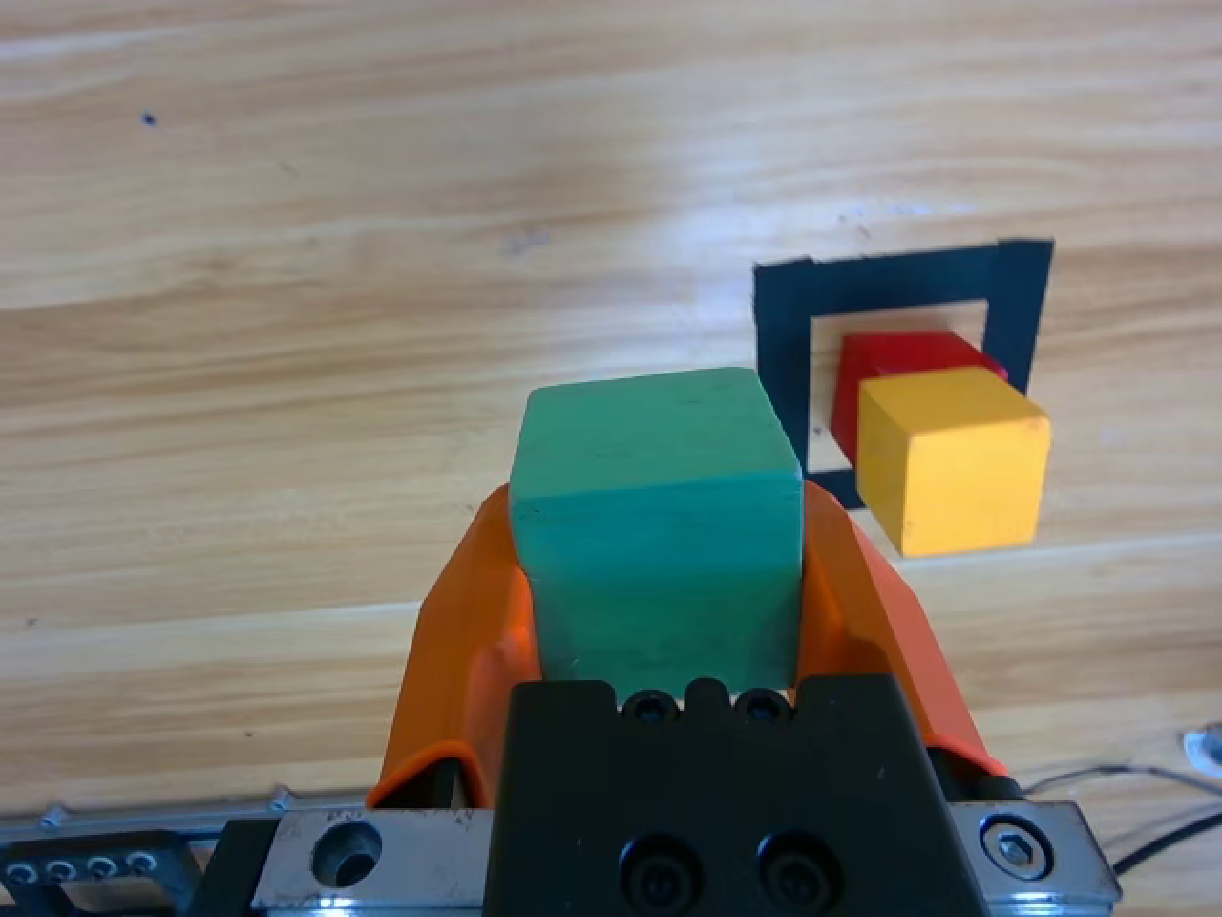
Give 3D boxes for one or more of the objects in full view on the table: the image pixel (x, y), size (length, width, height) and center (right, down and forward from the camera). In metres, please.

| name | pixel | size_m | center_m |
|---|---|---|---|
| yellow cube | [953, 459] | [0.041, 0.041, 0.080] | [0.097, -0.011, 0.241] |

